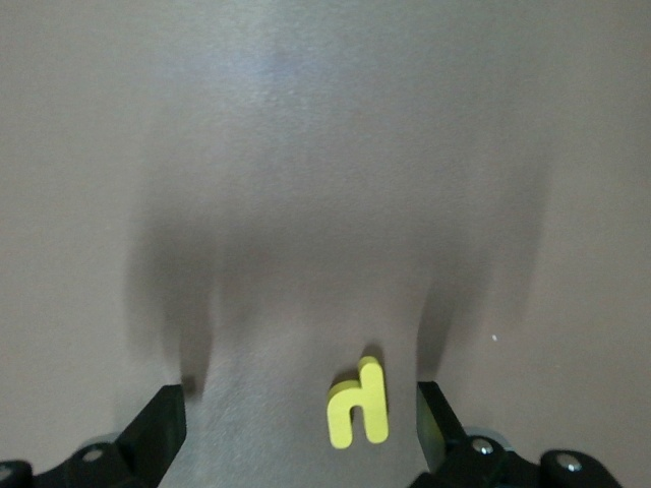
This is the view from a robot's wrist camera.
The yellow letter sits 3 cm from the gripper's fingertips.
